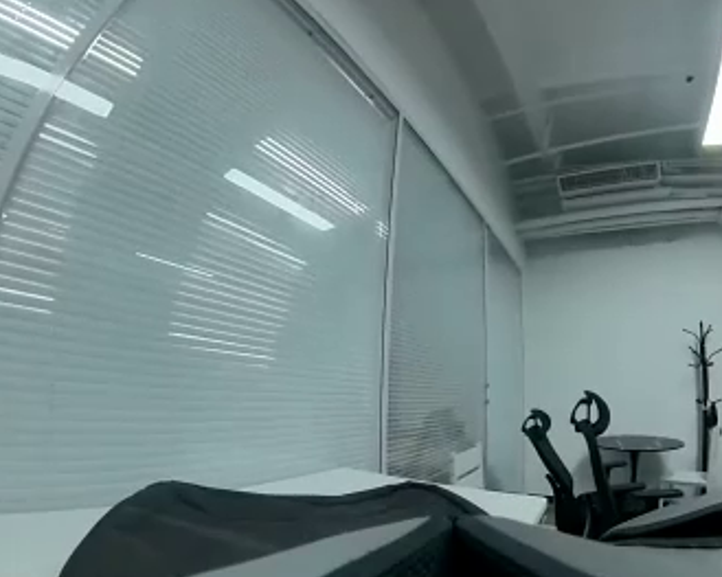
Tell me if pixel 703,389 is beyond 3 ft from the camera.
Yep
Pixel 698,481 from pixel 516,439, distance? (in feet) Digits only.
5.1
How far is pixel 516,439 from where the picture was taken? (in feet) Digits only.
7.6
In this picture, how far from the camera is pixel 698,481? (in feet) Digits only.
4.5
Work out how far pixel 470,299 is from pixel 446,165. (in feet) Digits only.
2.6
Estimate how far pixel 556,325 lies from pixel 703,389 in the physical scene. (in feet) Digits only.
4.9
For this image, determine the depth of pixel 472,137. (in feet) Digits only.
7.7
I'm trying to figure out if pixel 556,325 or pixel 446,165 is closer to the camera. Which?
pixel 446,165
